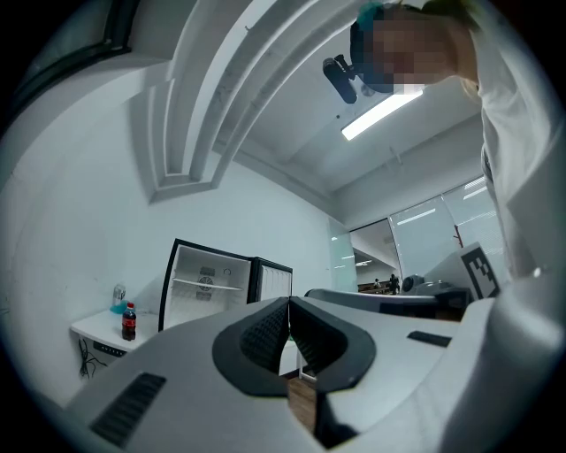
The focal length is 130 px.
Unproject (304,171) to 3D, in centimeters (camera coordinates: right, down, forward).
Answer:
(40.4, -115.6, 254.4)

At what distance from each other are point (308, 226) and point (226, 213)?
1.211m

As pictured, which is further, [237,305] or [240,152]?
[240,152]

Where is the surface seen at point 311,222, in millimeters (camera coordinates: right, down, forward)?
(435, -95, 2107)

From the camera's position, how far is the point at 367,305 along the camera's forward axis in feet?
0.258

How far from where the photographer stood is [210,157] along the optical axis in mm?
1349

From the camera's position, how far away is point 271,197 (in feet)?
5.719

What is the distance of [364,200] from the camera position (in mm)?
2548

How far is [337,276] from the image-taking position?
2019 mm

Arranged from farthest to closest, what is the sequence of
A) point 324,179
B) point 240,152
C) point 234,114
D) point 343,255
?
point 324,179 > point 343,255 > point 240,152 > point 234,114

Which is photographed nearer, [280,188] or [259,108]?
[259,108]

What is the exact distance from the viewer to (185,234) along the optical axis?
94.6 cm

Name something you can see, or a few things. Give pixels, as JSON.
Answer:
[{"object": "shelf", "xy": [218, 287]}]

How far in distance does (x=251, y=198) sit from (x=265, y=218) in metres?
0.296

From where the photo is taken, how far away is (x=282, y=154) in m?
2.067

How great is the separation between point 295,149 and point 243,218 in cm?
145.0

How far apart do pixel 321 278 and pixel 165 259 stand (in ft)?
5.890

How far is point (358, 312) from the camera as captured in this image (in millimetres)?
69
